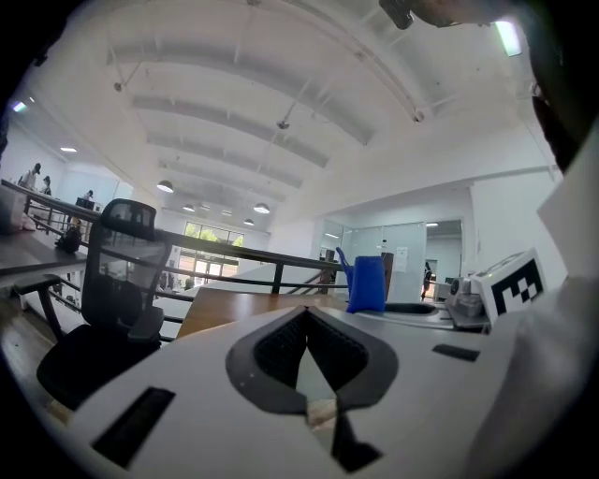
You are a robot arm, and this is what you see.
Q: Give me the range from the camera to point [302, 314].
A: 0.10 m
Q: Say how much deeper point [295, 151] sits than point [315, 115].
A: 1.23 m
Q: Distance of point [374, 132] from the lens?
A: 2.31 m
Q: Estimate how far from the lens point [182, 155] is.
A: 3.23 m
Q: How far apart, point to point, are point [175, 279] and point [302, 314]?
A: 7.41 m
